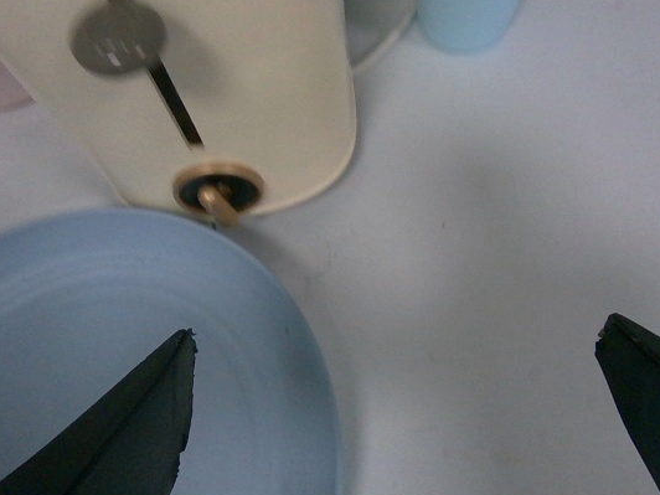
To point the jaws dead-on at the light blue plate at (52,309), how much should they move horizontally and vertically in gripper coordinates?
left: 154 mm / down: 96 mm

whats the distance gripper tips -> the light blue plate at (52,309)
217 mm

